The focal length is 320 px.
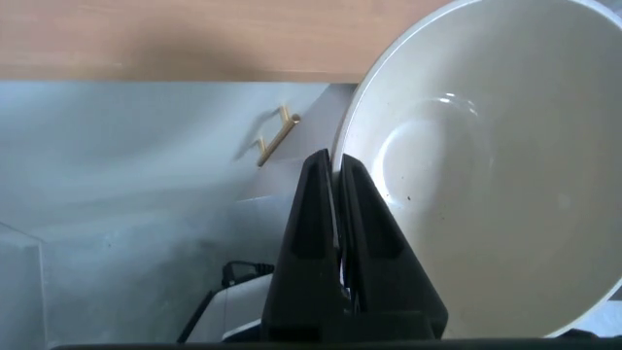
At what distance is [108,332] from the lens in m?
0.765

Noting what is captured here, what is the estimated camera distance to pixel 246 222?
100.8cm

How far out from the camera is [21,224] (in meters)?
0.534

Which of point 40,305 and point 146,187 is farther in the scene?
point 40,305

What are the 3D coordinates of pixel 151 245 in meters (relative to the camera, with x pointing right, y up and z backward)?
(-0.434, -0.178, -0.862)

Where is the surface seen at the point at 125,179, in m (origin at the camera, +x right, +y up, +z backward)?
(-0.278, 0.001, -0.476)

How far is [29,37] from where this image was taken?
0.634 ft

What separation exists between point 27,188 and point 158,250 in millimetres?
498

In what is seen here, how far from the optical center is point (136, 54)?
22.3cm

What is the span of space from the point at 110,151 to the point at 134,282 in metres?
0.580

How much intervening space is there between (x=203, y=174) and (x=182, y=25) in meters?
0.346

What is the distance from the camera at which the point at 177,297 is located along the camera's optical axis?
0.852 metres

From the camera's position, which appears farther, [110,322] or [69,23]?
[110,322]

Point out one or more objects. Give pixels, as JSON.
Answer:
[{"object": "bowl", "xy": [486, 166]}]

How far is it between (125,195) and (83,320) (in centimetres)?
42.8

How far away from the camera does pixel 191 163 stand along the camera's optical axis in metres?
0.493

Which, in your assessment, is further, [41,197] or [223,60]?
[41,197]

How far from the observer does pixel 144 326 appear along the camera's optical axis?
799mm
